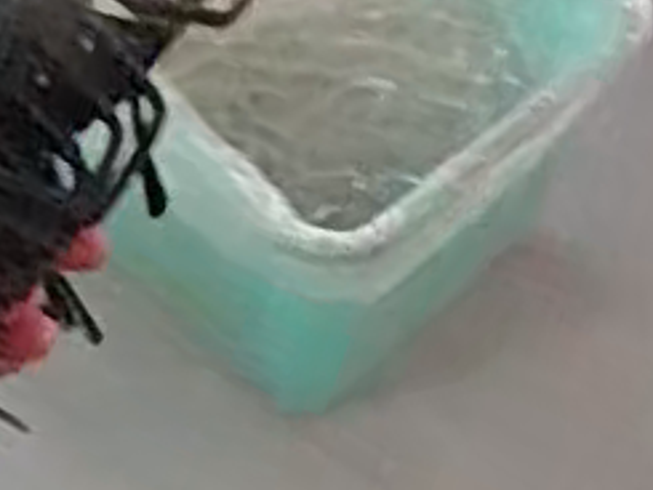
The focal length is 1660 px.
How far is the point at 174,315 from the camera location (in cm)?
137.4

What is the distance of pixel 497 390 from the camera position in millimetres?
1577

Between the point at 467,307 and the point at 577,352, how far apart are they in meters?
0.11

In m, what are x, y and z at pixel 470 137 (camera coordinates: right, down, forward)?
(0.120, -0.090, 1.389)

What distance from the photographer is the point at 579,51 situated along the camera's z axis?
1.49 metres

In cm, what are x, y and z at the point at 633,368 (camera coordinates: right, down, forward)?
(29.1, 11.8, 157.7)

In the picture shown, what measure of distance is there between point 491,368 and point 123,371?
372 mm

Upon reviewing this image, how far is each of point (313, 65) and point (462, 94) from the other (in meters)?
0.14

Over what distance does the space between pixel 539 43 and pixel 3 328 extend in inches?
44.37

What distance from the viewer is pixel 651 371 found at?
157.6 centimetres

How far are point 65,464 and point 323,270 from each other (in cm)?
29.0

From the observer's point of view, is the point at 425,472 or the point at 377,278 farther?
the point at 425,472

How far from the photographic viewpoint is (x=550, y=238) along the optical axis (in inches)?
64.09

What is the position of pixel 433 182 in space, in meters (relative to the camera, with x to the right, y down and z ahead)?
(0.086, -0.051, 1.347)

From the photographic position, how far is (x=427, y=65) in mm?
1375

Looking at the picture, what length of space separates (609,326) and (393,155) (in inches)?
12.36

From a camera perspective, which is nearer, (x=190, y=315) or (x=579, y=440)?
(x=190, y=315)

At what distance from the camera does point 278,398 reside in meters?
1.41

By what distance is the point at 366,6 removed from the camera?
1.41 meters

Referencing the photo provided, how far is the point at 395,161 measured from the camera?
143.0 cm

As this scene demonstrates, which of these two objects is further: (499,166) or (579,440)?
(579,440)
